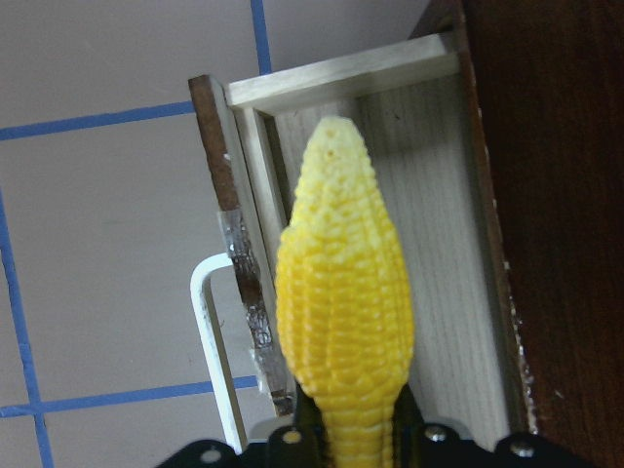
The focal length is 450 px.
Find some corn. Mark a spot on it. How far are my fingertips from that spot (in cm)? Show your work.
Where the fingertips would meet: pixel (349, 398), depth ≈ 16.0 cm
Corn: pixel (345, 321), depth ≈ 12.6 cm
Forward = object depth − fingertip depth = 12.6 − 16.0 = -3.4 cm
Right of the fingertips ≈ -0.4 cm
Down from the fingertips ≈ -3.4 cm
Distance = √(forward² + right² + down²) = √((-3.4)² + (-0.4)² + (-3.4)²) = 4.8 cm
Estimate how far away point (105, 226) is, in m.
0.387
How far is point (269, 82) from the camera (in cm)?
20.4
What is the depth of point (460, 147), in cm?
24.9
